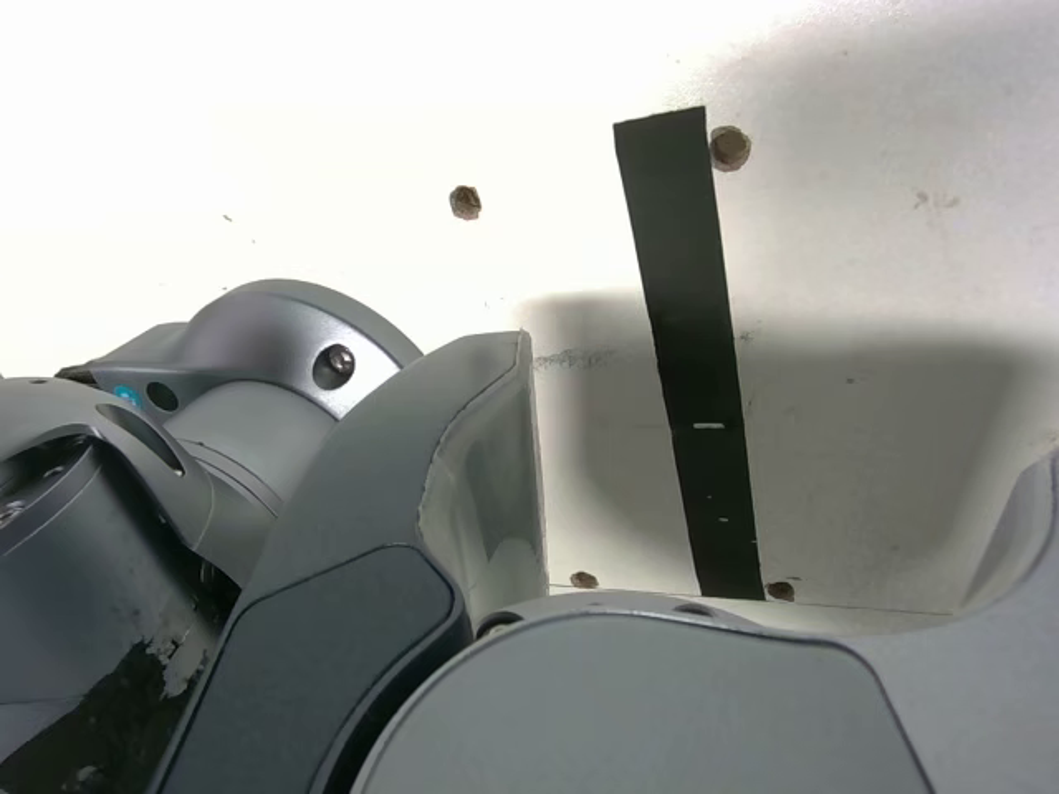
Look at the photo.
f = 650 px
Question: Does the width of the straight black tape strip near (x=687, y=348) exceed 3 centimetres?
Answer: no

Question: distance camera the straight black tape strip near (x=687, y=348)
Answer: 0.166 metres

